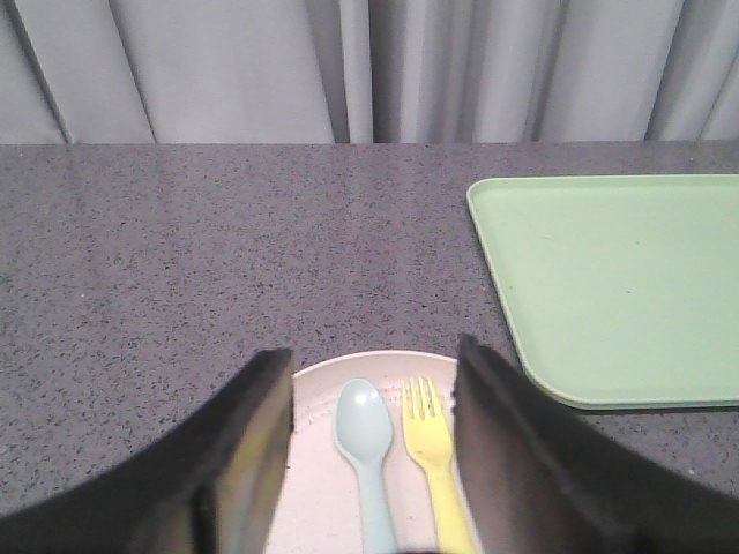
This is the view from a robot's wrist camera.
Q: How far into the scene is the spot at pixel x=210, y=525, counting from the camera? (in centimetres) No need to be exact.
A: Approx. 7 centimetres.
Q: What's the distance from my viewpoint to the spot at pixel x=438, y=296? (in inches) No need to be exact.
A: Approx. 17 inches.
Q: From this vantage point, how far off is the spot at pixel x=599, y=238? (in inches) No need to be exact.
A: Approx. 19 inches.
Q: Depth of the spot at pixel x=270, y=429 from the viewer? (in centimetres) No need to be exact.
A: Approx. 10 centimetres.
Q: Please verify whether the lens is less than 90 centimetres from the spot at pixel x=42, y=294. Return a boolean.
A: True
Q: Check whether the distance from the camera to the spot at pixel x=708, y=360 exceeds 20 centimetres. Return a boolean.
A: True
